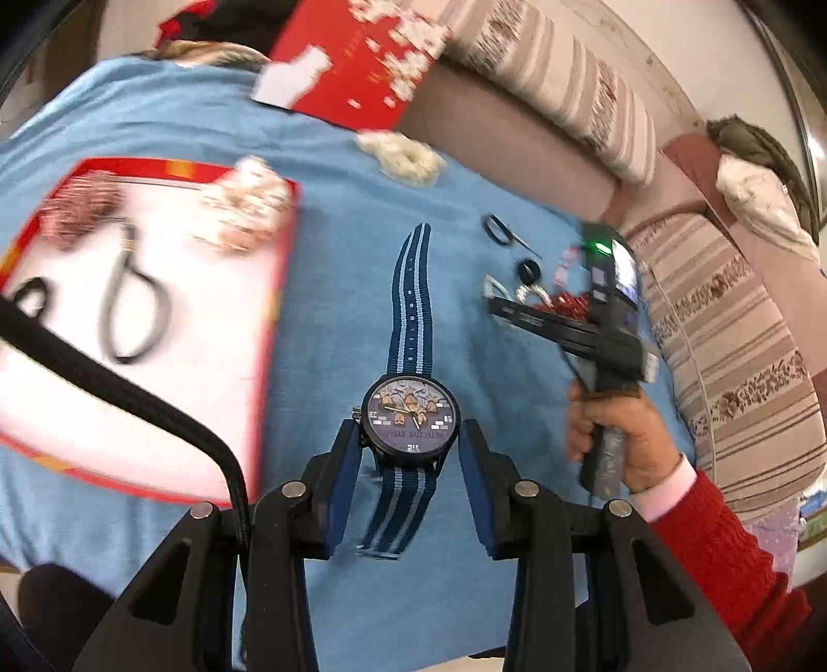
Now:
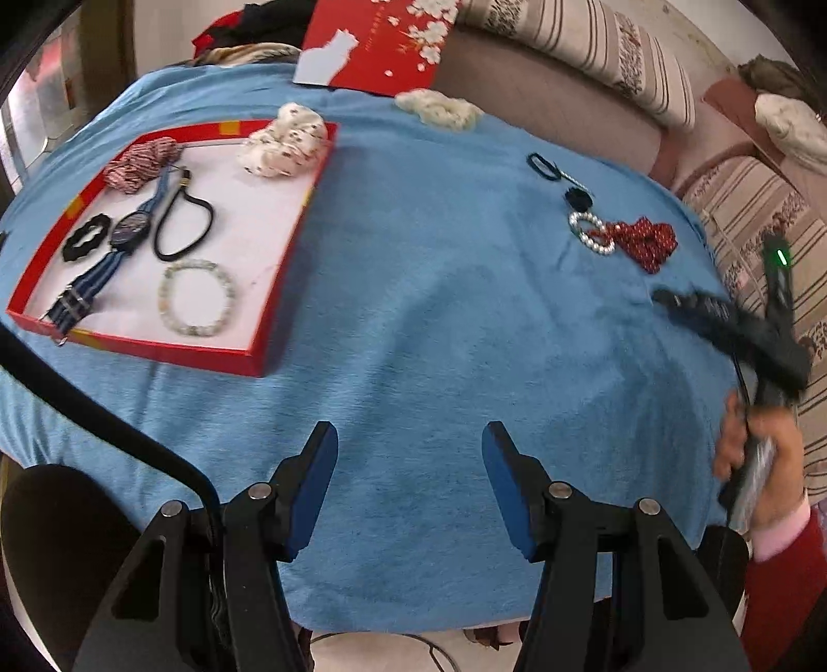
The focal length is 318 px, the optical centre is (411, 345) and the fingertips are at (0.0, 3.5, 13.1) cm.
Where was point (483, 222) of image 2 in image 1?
[438, 309]
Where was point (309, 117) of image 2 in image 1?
[274, 184]
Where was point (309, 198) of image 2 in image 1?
[271, 292]
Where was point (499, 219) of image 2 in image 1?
[453, 304]
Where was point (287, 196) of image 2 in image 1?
[245, 282]
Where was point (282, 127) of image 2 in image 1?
[243, 191]
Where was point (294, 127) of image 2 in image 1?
[256, 194]
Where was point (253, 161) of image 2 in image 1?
[209, 232]
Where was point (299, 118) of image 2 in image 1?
[263, 183]
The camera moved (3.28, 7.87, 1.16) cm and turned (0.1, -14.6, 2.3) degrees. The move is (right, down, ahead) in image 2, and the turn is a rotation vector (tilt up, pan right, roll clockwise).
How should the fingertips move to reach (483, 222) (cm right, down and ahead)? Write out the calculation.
Same point in image 1: (438, 309)
Lens distortion: too large to triangulate
Depth ≈ 27.0 cm
Right of the camera ≈ 6.6 cm
Down from the camera ≈ -11.3 cm
Offset = (right, down, depth) − fingertips = (6.6, -11.3, 27.0) − (0.0, 3.5, 13.1) = (6.6, -14.8, 13.9) cm
Between the fingers? no
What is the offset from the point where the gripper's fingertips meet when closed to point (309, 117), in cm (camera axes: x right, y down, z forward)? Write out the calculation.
Same point in image 1: (274, 184)
Lens distortion: too large to triangulate
Depth ≈ 21.3 cm
Right of the camera ≈ -8.8 cm
Down from the camera ≈ -19.7 cm
Offset = (right, down, depth) − fingertips = (-8.8, -19.7, 21.3) − (0.0, 3.5, 13.1) = (-8.8, -23.2, 8.2) cm
Between the fingers? no
